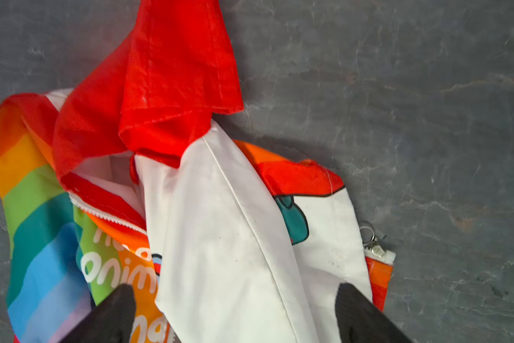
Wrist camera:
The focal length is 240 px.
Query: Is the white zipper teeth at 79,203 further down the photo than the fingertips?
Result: No.
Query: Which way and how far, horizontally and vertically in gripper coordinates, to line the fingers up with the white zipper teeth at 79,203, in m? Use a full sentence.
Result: The in-plane displacement from the gripper axis to the white zipper teeth at 79,203 amounts to 0.136 metres to the left and 0.044 metres down.
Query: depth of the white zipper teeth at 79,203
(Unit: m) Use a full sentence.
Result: Looking through the camera, the white zipper teeth at 79,203 is about 0.217 metres away.
